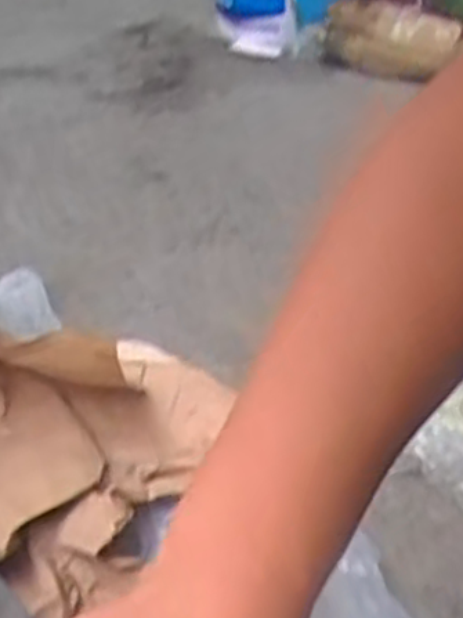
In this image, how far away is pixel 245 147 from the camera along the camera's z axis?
1.279m

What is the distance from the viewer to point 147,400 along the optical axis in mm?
780

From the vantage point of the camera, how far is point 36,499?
0.684 meters

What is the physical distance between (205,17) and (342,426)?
1377 mm

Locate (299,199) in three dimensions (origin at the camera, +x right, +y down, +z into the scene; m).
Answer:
(0.082, -0.129, 1.190)

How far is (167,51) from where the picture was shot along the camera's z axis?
1530 millimetres

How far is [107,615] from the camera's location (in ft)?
1.061

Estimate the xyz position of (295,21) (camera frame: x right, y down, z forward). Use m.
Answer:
(0.091, -0.403, 1.432)

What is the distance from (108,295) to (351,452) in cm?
66.6

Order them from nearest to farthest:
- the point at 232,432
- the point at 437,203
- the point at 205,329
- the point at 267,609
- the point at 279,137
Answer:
the point at 267,609, the point at 232,432, the point at 437,203, the point at 205,329, the point at 279,137

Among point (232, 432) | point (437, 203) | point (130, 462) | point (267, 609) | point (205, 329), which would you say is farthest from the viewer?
point (205, 329)

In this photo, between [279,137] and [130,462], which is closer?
[130,462]

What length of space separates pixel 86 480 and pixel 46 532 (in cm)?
5.6

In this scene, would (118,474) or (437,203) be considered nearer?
(437,203)

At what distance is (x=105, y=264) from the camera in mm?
1070

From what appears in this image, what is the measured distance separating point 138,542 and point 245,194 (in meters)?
0.634

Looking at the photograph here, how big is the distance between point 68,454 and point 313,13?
3.004 feet

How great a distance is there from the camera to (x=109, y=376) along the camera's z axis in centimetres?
72.2

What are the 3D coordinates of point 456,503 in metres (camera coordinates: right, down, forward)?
(0.180, 0.155, 0.748)

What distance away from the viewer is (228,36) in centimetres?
152.0

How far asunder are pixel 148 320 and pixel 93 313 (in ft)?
0.178

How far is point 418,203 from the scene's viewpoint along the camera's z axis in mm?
385

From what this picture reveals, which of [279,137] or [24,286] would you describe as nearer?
[24,286]
